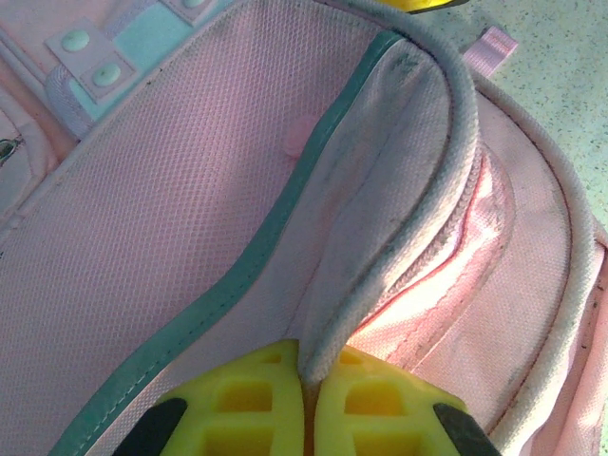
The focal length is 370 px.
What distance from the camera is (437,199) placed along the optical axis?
0.265 feet

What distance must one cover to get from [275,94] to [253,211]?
0.055m

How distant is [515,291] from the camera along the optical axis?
0.350ft

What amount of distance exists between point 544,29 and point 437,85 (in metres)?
0.291

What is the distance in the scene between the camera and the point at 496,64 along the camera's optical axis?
0.937 ft

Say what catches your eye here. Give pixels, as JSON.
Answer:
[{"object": "student bag", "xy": [285, 209]}]

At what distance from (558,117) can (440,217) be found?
10.45 inches

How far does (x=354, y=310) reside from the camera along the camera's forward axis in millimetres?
76

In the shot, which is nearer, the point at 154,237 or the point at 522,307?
the point at 522,307

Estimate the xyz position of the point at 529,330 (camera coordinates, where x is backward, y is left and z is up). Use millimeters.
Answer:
(-105, -65, -29)

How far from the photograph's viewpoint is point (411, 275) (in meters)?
0.085

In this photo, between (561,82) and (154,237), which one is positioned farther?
(561,82)

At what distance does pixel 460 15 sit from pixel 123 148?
28.1cm

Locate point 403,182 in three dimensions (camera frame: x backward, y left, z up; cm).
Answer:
(-8.4, -2.3, 1.0)

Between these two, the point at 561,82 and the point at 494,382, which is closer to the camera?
the point at 494,382

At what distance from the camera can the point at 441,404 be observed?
0.206 ft

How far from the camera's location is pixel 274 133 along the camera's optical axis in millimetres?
164

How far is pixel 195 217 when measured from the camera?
158mm
